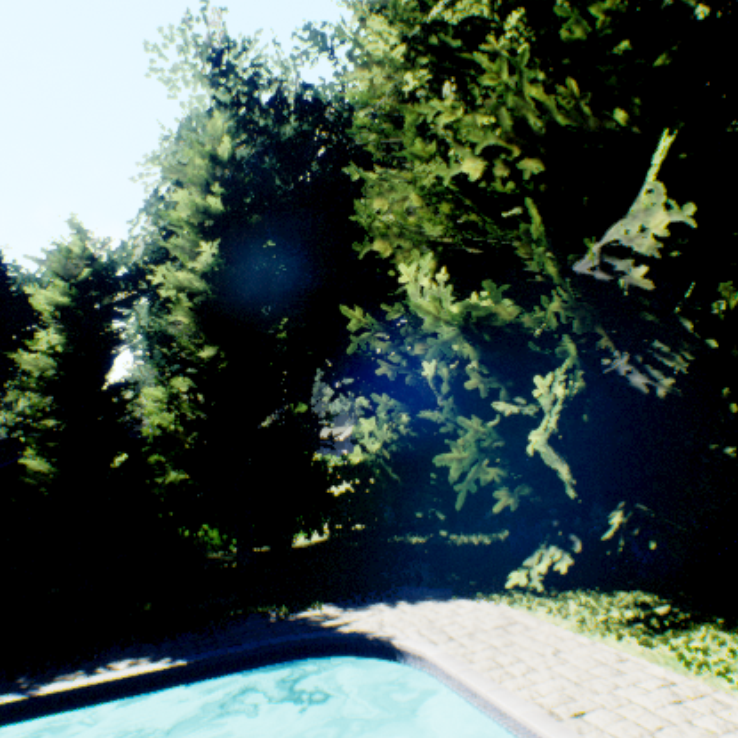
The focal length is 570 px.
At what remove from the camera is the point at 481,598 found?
13605 millimetres

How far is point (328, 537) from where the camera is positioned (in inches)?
945

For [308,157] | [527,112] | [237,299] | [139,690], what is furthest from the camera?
[308,157]

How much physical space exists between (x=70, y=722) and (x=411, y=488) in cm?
1007

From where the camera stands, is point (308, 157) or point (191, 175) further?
point (308, 157)

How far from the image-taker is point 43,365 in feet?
58.6

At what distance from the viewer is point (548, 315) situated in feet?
43.7

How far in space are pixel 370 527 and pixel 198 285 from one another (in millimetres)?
13117

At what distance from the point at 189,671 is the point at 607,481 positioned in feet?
30.1

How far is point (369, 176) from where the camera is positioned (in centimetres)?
1865

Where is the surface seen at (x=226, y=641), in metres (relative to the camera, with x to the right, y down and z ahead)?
(-3.01, 5.59, 12.18)

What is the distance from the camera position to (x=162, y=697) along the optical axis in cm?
1087

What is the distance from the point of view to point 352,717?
11.7m

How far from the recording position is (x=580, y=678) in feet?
30.0

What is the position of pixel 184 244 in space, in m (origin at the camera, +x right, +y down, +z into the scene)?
(-7.35, -4.98, 21.59)

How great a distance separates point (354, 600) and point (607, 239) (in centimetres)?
996

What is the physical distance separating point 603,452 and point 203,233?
1474cm

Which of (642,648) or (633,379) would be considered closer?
(642,648)

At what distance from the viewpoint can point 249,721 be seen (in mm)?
11387

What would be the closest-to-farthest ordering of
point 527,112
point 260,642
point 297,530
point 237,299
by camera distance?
point 260,642 < point 527,112 < point 237,299 < point 297,530

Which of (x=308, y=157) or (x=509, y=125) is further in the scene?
(x=308, y=157)

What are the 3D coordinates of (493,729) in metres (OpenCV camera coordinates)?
(1.73, 5.13, 8.85)

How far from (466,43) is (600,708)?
1549 cm
